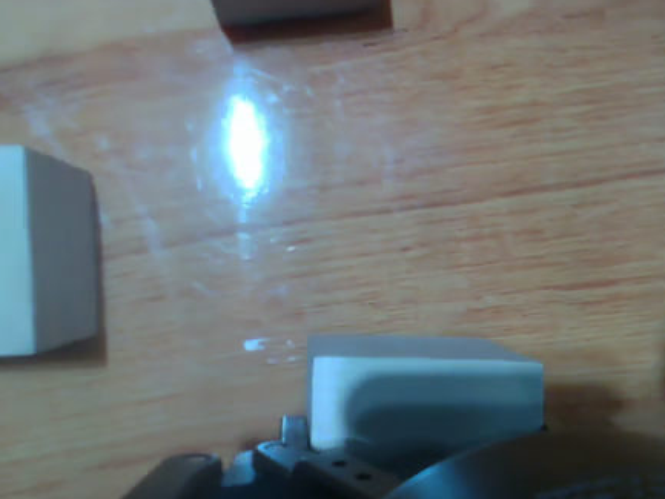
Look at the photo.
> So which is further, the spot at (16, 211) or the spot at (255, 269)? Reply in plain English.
Of the spot at (16, 211) and the spot at (255, 269), the one with the larger depth is the spot at (255, 269).
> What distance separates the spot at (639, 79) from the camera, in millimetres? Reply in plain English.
Seen from the camera, the spot at (639, 79) lies at a depth of 262 millimetres.
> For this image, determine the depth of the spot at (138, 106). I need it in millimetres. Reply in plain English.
The range from the camera to the spot at (138, 106) is 256 millimetres.
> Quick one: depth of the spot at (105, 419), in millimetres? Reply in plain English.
The camera sees the spot at (105, 419) at a depth of 256 millimetres.
